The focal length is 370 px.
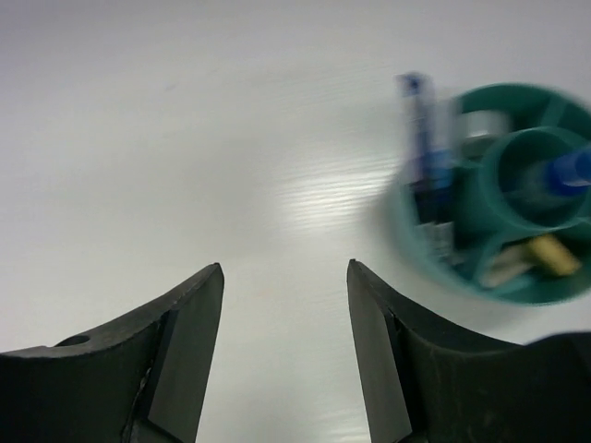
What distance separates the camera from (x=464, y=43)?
0.358 meters

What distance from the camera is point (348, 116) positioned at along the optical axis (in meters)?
0.352

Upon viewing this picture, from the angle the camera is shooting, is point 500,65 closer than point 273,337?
No

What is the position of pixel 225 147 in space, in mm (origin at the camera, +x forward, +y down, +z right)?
(355, -75, -69)

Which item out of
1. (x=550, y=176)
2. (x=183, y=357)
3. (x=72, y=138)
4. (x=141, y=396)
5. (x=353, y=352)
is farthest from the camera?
(x=72, y=138)

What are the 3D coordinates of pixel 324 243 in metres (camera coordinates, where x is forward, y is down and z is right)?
(0.332, 0.017, 0.025)

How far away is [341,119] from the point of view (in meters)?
0.352

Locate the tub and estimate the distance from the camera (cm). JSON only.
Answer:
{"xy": [475, 205], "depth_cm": 23.4}

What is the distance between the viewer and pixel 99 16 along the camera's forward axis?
1.284ft

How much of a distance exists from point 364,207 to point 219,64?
208 millimetres

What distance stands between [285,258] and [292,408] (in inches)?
5.03

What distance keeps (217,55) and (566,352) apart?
40.2cm

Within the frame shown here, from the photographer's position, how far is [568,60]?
34.7 centimetres

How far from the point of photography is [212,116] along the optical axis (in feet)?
1.187

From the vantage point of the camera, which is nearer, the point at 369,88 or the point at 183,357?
the point at 183,357

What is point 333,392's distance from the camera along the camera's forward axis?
30.9 cm

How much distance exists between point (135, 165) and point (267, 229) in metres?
0.147

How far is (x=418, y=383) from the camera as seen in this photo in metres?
0.063
